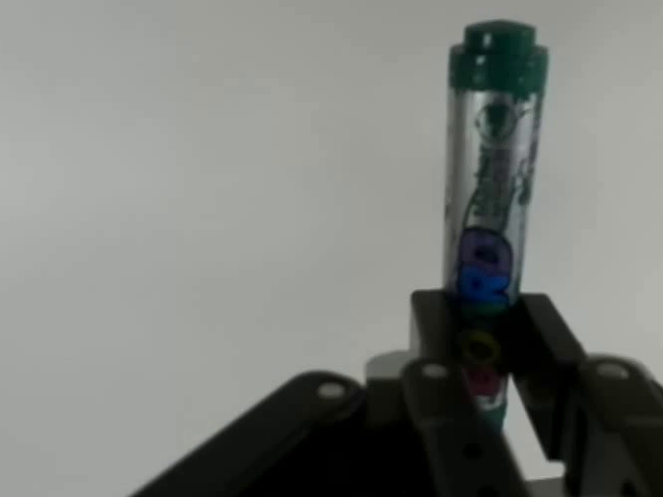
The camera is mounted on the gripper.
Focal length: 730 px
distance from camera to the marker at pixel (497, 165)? In this image, the depth of the marker at pixel (497, 165) is roughly 0.146 m.
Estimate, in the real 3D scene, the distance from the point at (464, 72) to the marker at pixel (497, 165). As the crow flies, the point at (464, 72) to the marker at pixel (497, 165) is 0.020 m.
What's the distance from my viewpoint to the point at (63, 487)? As far as I can tell, the point at (63, 487) is 0.538 m from the camera.
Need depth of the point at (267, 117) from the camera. The photo places the point at (267, 117) at a depth of 0.321 m.
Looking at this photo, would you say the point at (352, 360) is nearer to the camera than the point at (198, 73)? no
